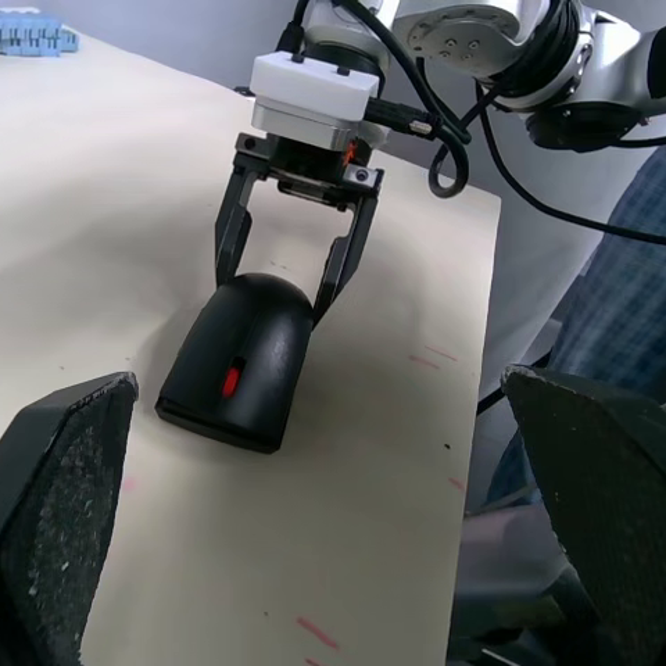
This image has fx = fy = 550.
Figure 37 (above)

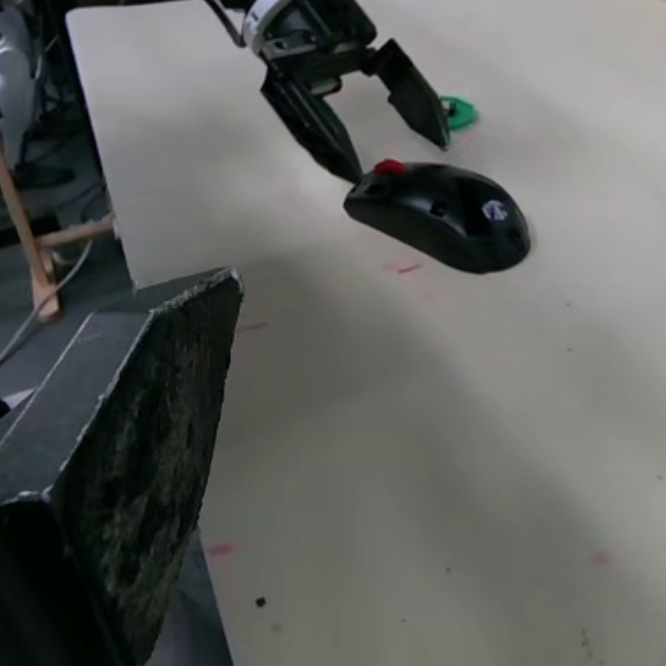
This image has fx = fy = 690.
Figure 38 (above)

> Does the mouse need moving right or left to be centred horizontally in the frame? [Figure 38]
left
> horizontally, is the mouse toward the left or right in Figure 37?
left
